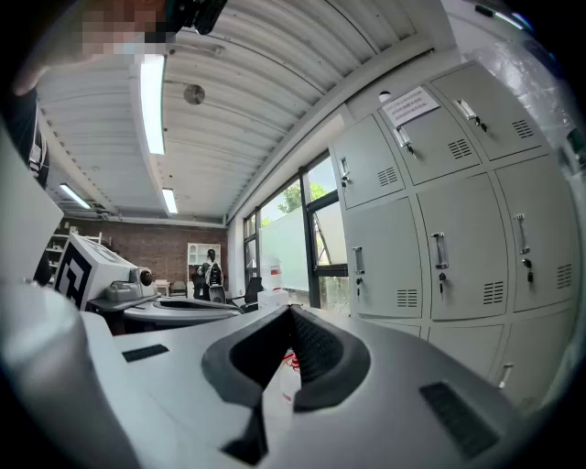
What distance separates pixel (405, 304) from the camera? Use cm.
roughly 36.6 cm
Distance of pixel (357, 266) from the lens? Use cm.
roughly 52.7 cm
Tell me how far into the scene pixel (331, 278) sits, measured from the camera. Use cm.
roughly 164.0 cm
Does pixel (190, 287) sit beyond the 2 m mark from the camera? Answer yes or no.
yes
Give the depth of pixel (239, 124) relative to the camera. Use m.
roughly 1.414 m
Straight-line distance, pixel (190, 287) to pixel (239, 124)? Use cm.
roughly 397.0 cm
